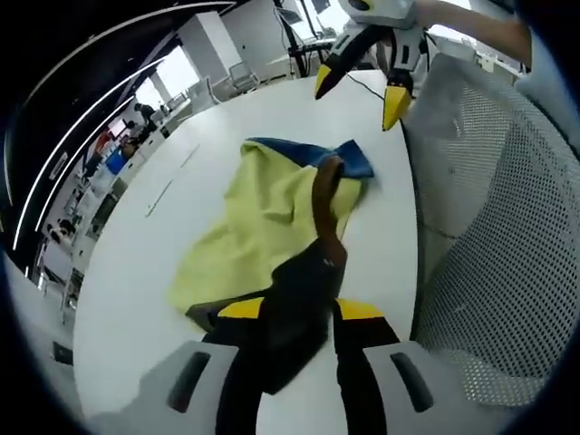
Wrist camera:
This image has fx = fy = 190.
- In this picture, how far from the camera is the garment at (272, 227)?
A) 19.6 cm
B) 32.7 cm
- A
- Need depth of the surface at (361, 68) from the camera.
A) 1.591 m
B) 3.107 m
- A
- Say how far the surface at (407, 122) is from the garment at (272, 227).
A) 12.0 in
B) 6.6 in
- A
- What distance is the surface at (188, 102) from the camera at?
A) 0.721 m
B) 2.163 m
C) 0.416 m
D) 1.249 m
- B
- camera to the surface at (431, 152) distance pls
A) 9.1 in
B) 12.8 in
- A
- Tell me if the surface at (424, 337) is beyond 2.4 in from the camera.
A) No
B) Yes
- B
